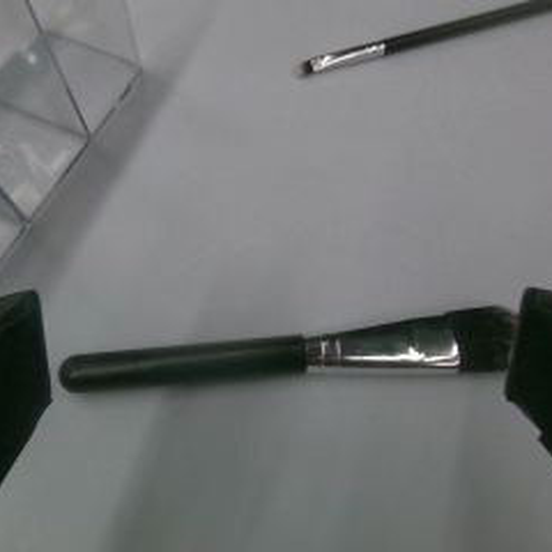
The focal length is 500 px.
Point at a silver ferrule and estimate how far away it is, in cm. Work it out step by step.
Position in the image: (410, 346)
Endpoints: (307, 343), (456, 343)
Apparent span = 456 - 307 = 149 px
Real span: about 4.5 cm
Depth = focal length * real span / apparent span = 500 * 4.5 / 149 = 15.1 cm
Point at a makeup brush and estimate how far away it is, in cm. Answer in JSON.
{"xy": [456, 341], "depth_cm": 14.9}
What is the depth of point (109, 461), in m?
0.149
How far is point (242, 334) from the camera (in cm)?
16.2
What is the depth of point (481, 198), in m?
0.177
